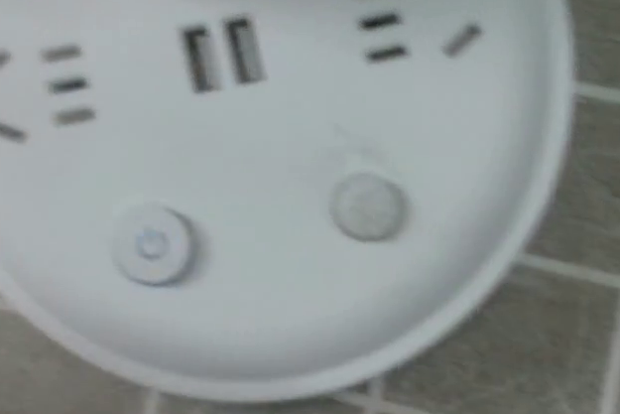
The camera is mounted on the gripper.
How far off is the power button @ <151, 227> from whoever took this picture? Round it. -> 17 centimetres
